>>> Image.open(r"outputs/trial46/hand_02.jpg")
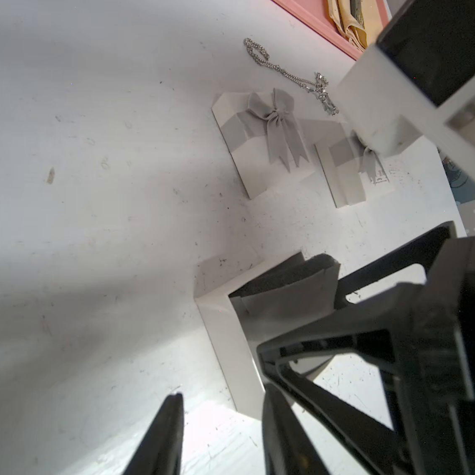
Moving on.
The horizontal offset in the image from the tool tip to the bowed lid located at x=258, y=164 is 1.0 inches to the right.
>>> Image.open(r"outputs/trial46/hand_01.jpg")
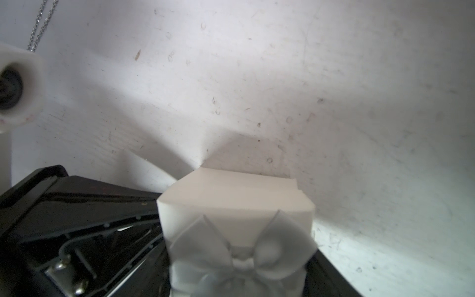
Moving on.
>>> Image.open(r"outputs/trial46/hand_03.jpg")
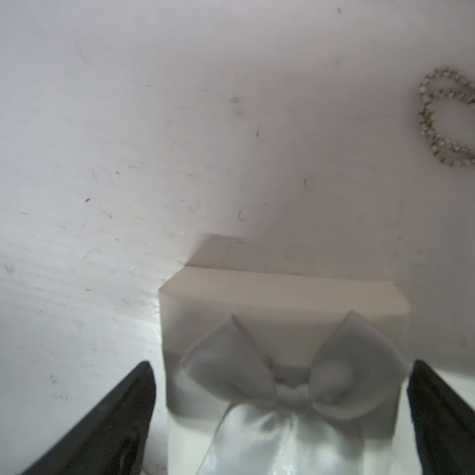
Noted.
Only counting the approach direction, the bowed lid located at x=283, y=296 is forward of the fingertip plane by 0.3 inches.
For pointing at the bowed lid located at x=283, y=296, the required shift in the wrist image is up.
